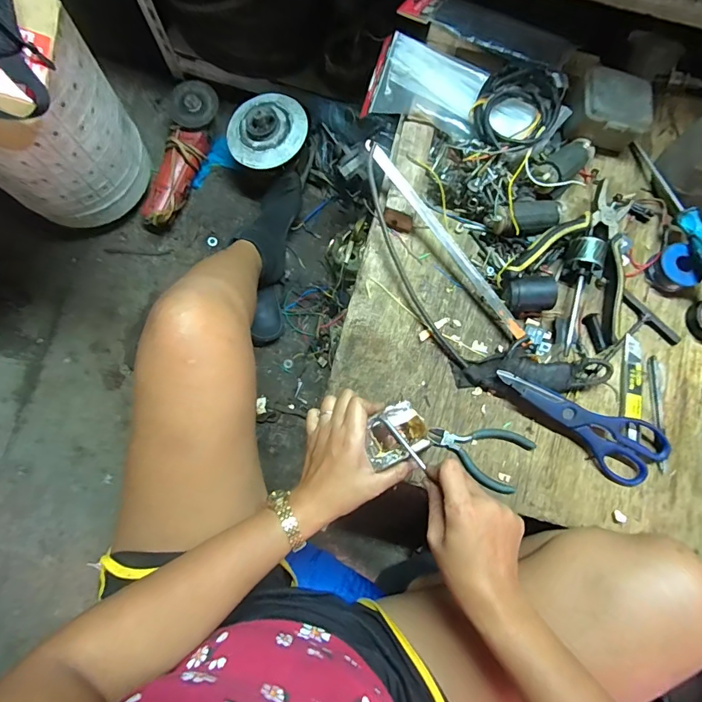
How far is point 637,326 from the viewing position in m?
0.52

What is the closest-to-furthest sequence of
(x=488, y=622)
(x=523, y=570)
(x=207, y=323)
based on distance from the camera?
(x=488, y=622)
(x=207, y=323)
(x=523, y=570)

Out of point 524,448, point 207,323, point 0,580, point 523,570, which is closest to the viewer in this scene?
point 207,323

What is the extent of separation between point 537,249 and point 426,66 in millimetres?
271

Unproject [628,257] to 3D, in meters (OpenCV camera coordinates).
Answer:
(0.351, -0.118, 0.536)

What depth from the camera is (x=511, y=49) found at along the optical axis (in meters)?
0.54

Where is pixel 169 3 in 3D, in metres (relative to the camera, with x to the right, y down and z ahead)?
(-0.331, -0.635, 0.775)

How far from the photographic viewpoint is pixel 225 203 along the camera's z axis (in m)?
0.87

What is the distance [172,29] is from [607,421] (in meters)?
1.01

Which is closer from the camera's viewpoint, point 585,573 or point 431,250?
point 585,573

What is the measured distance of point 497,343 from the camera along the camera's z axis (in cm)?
51.7

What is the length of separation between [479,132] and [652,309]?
0.31 m

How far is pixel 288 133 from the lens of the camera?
773 millimetres

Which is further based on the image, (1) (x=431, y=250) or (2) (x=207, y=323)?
(1) (x=431, y=250)

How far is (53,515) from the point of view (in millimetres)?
758

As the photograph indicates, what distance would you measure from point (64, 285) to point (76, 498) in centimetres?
41.3

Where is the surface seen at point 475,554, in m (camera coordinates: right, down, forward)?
(0.104, 0.169, 0.353)

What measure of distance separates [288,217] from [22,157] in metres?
0.41

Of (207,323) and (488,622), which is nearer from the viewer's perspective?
(488,622)

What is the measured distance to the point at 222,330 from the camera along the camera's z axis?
1.349ft

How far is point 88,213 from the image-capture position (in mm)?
783

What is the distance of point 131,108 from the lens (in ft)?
2.97

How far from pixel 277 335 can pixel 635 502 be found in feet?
1.98
